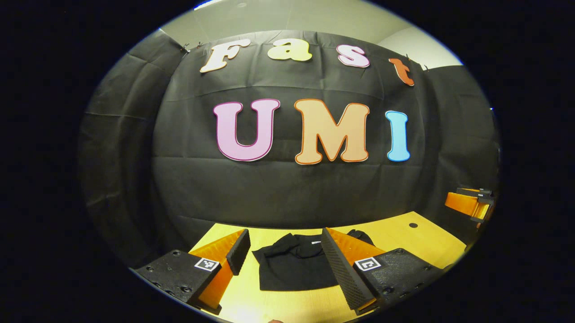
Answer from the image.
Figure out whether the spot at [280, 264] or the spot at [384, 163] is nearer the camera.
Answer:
the spot at [280, 264]
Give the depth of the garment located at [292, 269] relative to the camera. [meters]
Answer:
0.301 metres
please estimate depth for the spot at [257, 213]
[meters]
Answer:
0.617 metres
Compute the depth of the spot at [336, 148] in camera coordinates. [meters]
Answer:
0.591 metres
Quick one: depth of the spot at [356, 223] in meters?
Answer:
0.616 metres
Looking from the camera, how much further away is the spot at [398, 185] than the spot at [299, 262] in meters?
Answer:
0.262 metres
